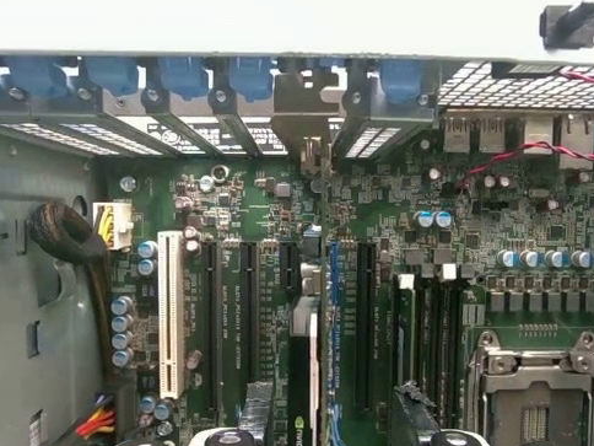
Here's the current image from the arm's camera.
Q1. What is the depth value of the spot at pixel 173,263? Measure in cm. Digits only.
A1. 24.7

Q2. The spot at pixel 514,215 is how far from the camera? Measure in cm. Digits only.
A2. 25.6

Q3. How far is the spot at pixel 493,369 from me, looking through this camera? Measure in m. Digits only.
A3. 0.250

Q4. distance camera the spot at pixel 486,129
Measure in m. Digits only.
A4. 0.240

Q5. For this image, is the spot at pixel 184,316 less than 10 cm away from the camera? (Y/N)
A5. N

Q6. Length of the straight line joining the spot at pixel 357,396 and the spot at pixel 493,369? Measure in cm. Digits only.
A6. 7.4

